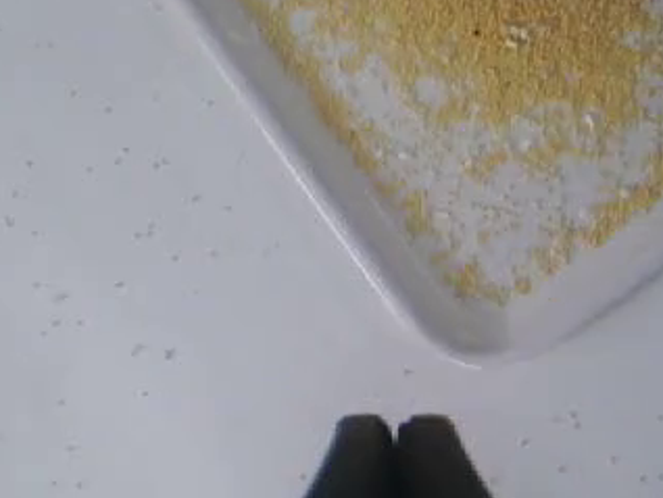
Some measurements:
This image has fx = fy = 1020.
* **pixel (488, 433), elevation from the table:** 0.0in
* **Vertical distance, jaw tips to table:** 9.0in
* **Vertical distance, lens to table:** 13.7in
